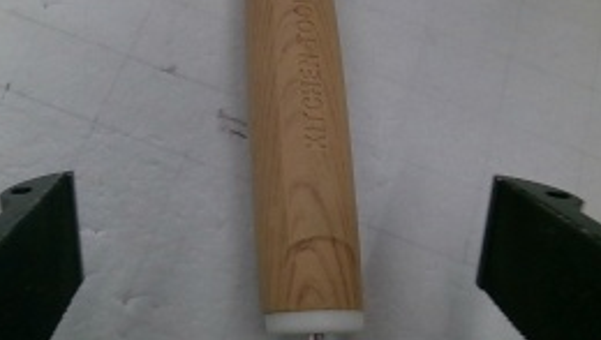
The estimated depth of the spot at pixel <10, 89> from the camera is 11.4 cm.
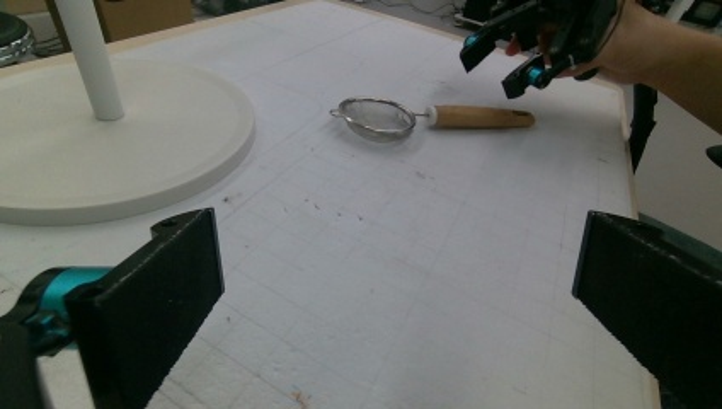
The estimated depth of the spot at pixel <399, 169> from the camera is 30.0 cm.
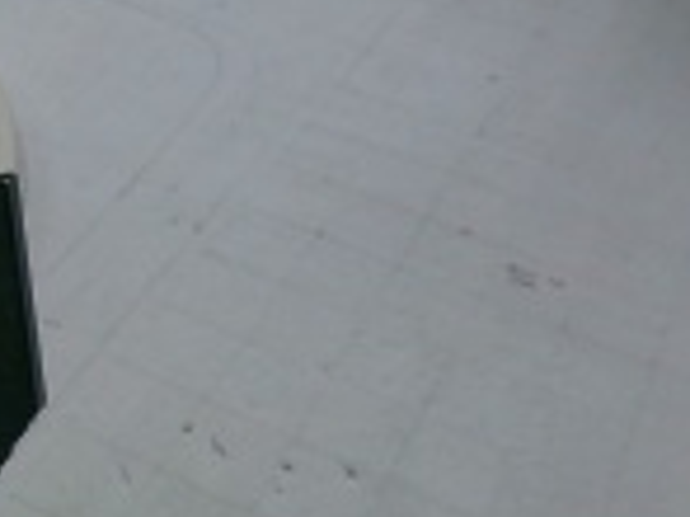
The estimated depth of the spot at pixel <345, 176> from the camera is 30.0 cm.
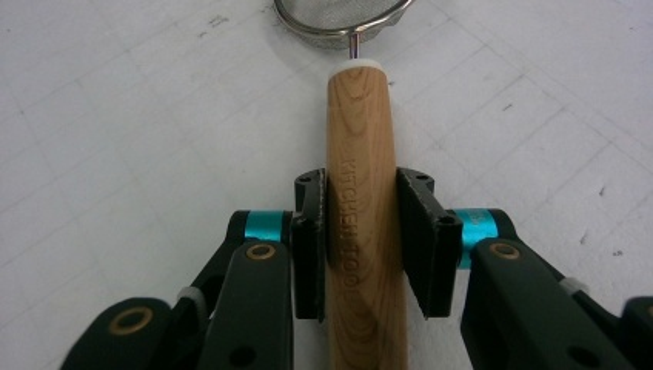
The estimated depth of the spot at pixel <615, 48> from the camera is 12.9 cm.
